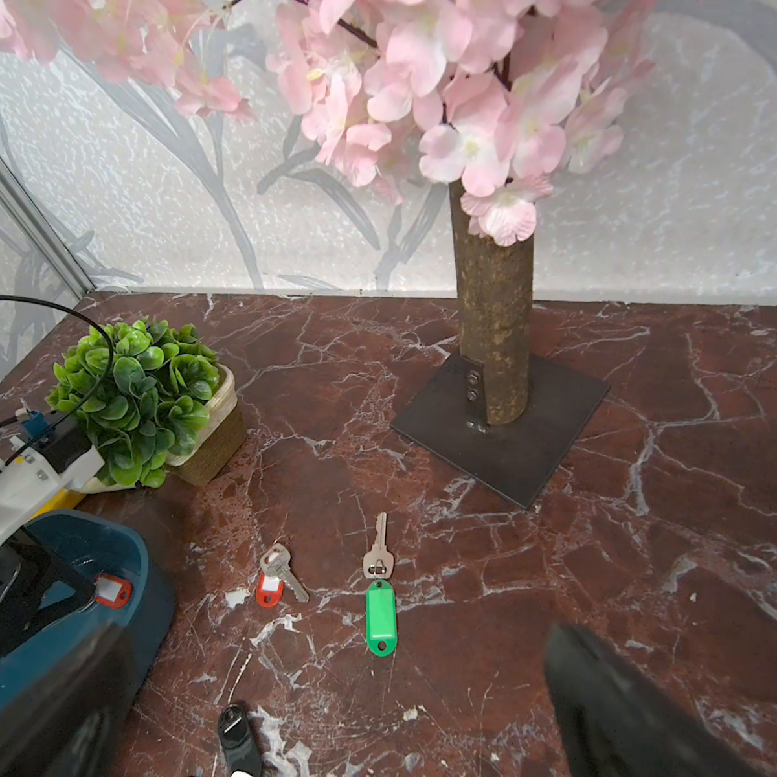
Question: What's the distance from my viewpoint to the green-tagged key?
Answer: around 330 millimetres

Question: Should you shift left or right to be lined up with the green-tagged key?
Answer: right

